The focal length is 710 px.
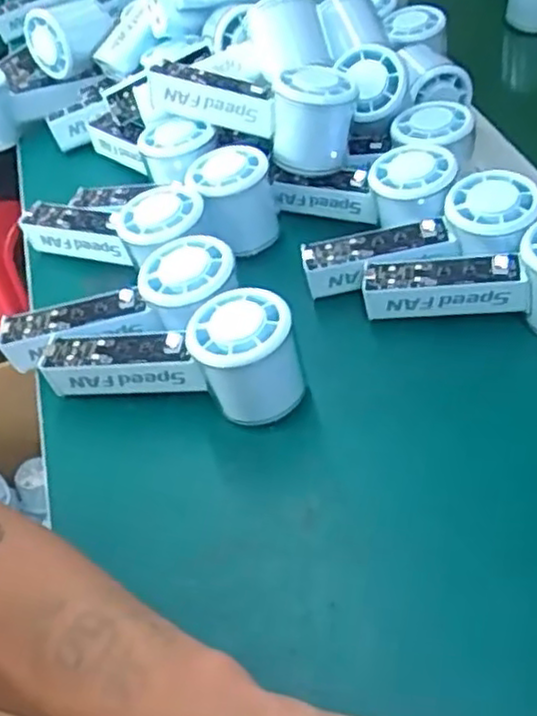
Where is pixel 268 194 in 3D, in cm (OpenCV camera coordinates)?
(0.0, -11.9, 51.9)

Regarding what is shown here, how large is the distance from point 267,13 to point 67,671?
45.9 cm

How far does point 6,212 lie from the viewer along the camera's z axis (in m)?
1.207

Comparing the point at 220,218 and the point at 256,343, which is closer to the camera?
the point at 256,343

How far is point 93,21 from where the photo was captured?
66.4cm

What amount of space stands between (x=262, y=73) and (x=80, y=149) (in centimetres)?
19.8

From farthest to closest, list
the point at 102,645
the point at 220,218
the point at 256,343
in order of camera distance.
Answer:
the point at 220,218 > the point at 256,343 > the point at 102,645

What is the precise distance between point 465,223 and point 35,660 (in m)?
0.326

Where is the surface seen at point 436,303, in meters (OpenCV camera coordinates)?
(0.104, -0.034, 0.435)

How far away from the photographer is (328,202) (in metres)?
0.511

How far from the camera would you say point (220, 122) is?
1.717 feet

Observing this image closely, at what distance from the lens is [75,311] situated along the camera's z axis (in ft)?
1.470

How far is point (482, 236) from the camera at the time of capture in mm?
427

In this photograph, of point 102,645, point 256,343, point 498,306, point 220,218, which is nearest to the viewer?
point 102,645

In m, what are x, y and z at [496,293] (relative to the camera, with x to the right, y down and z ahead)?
(0.136, -0.039, 0.420)

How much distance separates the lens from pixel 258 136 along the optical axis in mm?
513

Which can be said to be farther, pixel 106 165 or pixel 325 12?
pixel 106 165

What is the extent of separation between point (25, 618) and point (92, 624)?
0.032m

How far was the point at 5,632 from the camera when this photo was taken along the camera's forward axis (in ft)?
0.960

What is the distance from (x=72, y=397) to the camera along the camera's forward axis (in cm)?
44.5

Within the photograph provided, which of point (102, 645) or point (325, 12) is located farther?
point (325, 12)

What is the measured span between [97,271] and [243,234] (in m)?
0.113

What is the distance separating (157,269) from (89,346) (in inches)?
2.39
